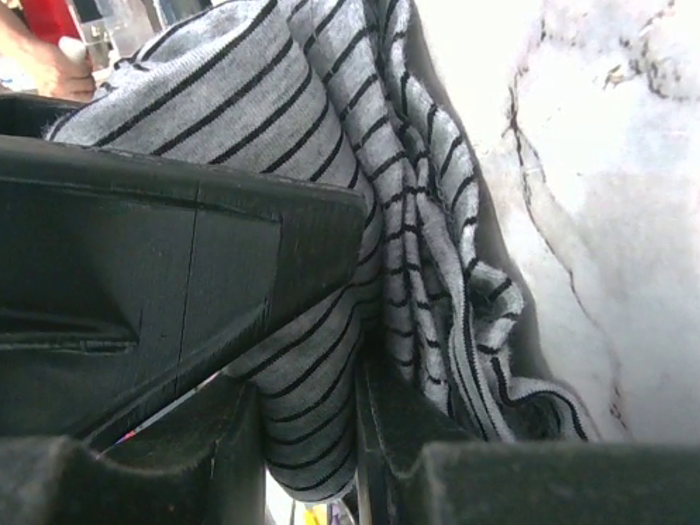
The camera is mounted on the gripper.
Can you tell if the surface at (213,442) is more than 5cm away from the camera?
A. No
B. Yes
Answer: B.
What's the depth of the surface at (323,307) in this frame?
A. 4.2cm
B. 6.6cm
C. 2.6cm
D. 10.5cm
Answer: D.
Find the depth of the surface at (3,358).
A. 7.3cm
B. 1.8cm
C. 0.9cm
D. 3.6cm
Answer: A.
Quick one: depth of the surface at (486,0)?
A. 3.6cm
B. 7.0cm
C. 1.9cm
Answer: B.
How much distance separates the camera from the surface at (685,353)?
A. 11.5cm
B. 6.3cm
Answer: B.
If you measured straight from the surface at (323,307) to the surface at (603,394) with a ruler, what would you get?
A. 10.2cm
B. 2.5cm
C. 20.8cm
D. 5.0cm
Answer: D.
